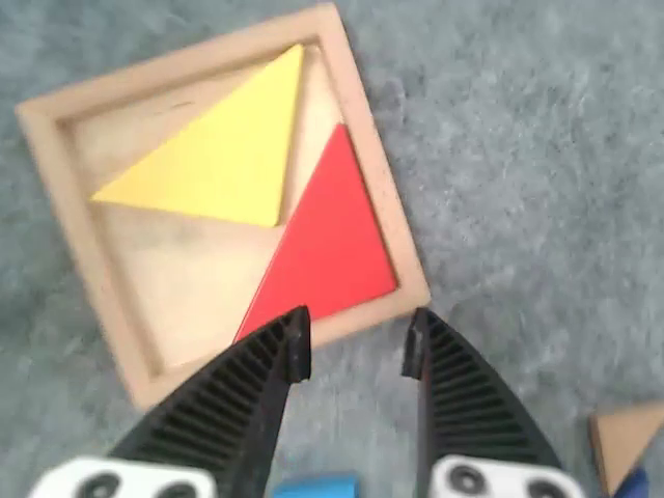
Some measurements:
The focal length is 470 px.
Is the camera more than 330 mm away from the red triangle at (327,244)? True or false? False
Could you estimate how far the square wooden tray at (368,114) is from the camera, in millimetres? Approximately 186 mm
Guess how far the spot at (201,132) is from the lens. I need it in millimetres. Approximately 178 mm
What's the z-distance of the yellow triangle at (212,150) from the camera, in millimetres? Approximately 178 mm
How far apart are the yellow triangle at (212,150) and the square wooden tray at (368,114) in real space, point to point, in millimetres? Approximately 63 mm
Please report the distance between the lens and the spot at (580,238). I need it in millimetres. Approximately 201 mm
So which is further, the spot at (248,437) or the spot at (216,238)? The spot at (216,238)
